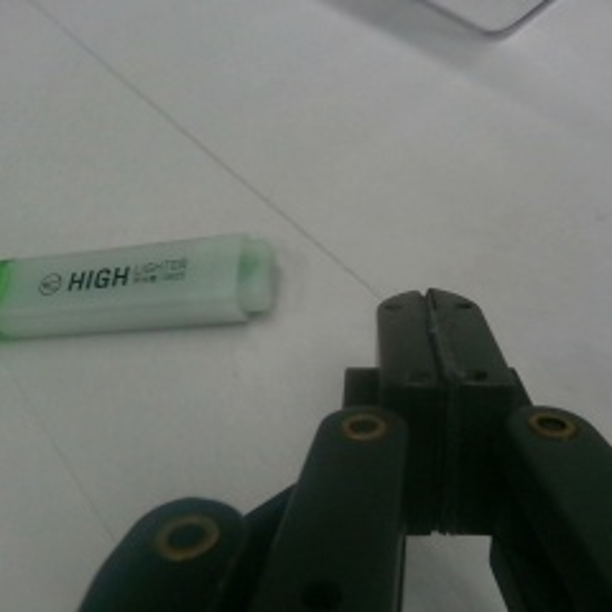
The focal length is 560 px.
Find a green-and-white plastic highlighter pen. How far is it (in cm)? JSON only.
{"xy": [182, 284], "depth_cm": 15.2}
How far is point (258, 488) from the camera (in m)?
0.139
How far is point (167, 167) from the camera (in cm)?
19.5
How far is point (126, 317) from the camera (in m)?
0.157
